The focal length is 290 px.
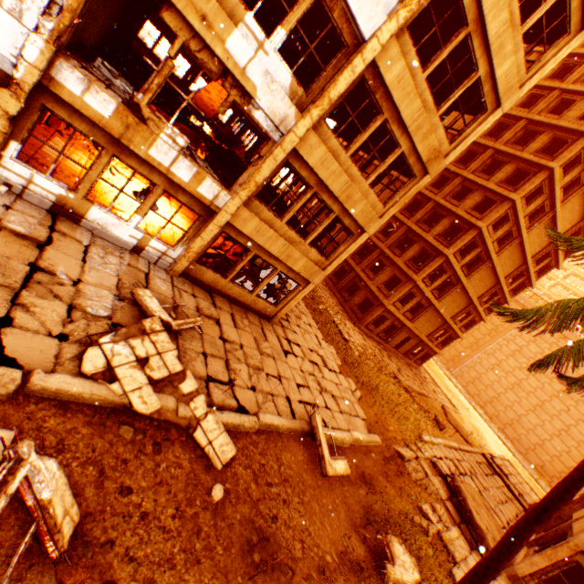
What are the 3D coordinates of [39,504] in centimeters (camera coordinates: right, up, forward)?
(-272, -229, 315)

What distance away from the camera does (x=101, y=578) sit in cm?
369

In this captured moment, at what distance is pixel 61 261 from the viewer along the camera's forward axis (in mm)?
6656

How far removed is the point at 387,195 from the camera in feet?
99.2

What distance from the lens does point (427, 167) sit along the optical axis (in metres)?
10.6

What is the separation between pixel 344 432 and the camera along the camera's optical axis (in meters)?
10.8

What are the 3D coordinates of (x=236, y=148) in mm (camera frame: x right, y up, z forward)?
(-4685, 12197, 24781)

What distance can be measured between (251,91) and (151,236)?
16.4ft

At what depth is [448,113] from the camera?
453 inches

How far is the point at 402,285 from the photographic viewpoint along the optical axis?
82.2 feet

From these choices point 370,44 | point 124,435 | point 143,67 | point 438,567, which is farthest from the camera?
point 143,67

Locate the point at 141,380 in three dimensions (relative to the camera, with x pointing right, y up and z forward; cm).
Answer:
(-304, -178, 592)

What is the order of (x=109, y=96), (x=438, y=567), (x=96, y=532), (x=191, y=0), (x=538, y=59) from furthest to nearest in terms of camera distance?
(x=538, y=59), (x=438, y=567), (x=109, y=96), (x=191, y=0), (x=96, y=532)

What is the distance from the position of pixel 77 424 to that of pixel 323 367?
420 inches

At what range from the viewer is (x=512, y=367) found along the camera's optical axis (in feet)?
164

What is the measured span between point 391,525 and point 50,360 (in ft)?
32.1

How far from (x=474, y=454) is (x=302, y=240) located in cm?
2240

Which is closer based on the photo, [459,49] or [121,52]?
[459,49]

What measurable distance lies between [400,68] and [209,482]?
444 inches

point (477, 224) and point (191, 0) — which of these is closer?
point (191, 0)

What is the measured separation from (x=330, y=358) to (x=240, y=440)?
9.44 m

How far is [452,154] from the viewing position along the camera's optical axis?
10617 millimetres

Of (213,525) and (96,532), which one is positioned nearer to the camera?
(96,532)
